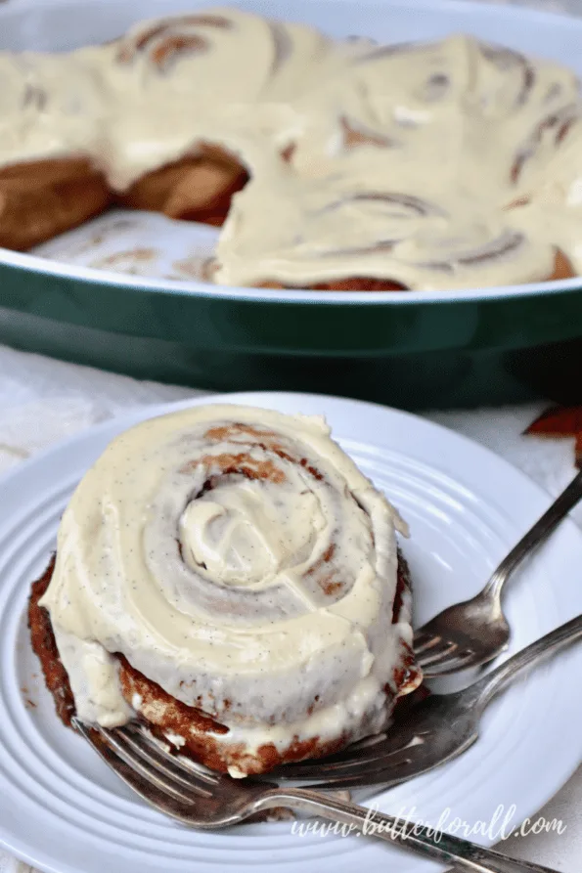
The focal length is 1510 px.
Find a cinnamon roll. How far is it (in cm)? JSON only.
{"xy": [229, 590], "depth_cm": 43.7}
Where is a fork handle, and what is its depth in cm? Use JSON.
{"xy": [398, 832], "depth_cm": 38.9}
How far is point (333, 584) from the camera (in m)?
0.442
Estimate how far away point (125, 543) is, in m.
0.444
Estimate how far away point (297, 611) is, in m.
0.431
